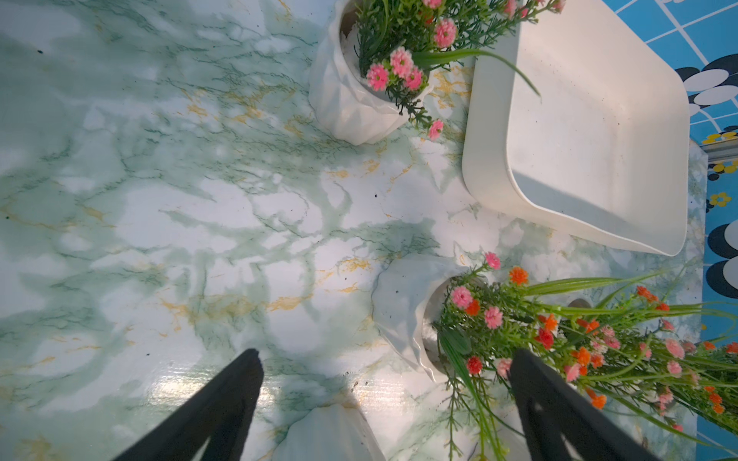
With the camera as the reference point, is the white ribbed pot @ (359,117) farther or closer than the seated pink gypsophila @ (378,75)? farther
Starting at the potted gypsophila @ (388,40) in the picture, would you move down or up to reach the white ribbed pot @ (359,117)? down
As seen in the frame, on which horizontal side of the white ribbed pot @ (359,117) are the fingertips? right
